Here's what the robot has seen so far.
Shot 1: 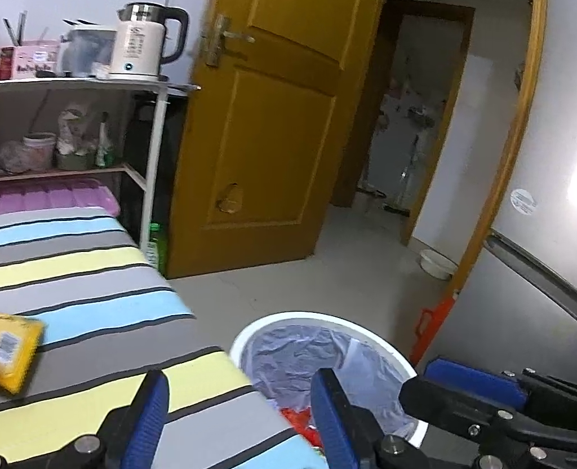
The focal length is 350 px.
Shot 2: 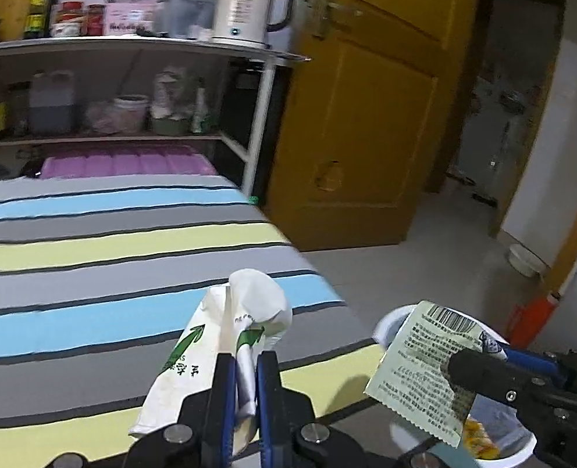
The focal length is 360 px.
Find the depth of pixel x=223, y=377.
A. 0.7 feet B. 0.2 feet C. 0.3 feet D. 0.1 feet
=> C
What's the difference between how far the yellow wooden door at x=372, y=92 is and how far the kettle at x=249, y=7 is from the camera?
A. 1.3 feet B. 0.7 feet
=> A
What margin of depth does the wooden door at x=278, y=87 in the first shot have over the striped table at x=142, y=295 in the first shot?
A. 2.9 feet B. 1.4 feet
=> A
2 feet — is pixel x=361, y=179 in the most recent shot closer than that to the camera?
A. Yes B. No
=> B
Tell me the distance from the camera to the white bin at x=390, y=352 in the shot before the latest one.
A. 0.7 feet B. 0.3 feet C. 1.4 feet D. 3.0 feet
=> C
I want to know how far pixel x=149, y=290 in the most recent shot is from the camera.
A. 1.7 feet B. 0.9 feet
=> B
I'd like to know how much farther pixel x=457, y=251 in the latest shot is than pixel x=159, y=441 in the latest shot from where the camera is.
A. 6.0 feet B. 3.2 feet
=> A
